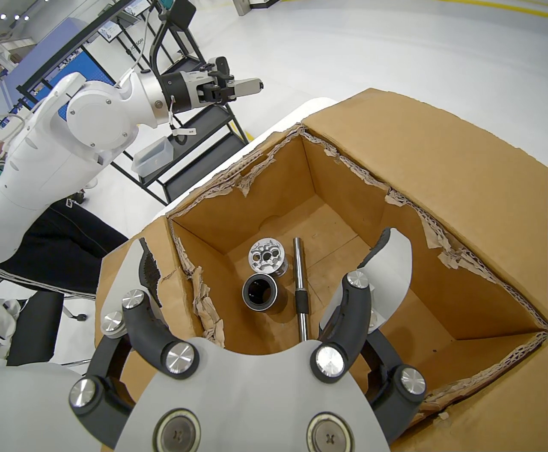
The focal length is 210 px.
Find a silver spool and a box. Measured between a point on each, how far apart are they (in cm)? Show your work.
Silver spool: at (267, 258), depth ≈ 30.2 cm
Box: at (377, 160), depth ≈ 20.2 cm
Difference across the image ≈ 16.0 cm
Depth difference = 30.2 - 20.2 = 10.0 cm
Total distance = √(difference across the image² + depth difference²) = √(16.0² + 10.0²) = 18.9 cm
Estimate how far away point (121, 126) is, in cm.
28.0
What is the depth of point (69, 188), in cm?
31.4
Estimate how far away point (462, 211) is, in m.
0.151
